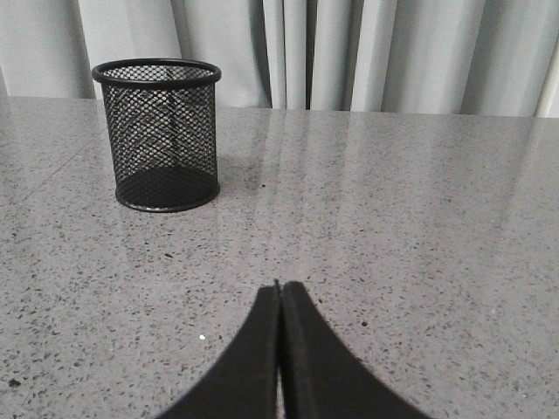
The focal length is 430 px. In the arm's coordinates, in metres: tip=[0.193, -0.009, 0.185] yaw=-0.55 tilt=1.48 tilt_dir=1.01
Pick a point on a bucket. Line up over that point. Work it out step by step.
Bucket: pixel (164, 133)
Spot straight below the gripper: below the picture
Gap right in the picture: about -0.077 m
Gap up in the picture: about 0.192 m
Picture right, in the arm's axes = (cos(yaw), sin(yaw)) = (cos(-0.55), sin(-0.55)) = (0.853, -0.523)
Picture up, in the arm's axes = (-sin(yaw), cos(yaw)) = (0.523, 0.853)
Move = gap right * picture right + gap up * picture up = -0.077 * (0.853, -0.523) + 0.192 * (0.523, 0.853) = (0.035, 0.204) m
Target = tip + move = (0.193, -0.009) + (0.035, 0.204) = (0.228, 0.195) m
Distance to move = sqrt(0.035^2 + 0.204^2) = 0.207 m
Lined up already (within 0.02 m)? 0.207 >= 0.02, so no
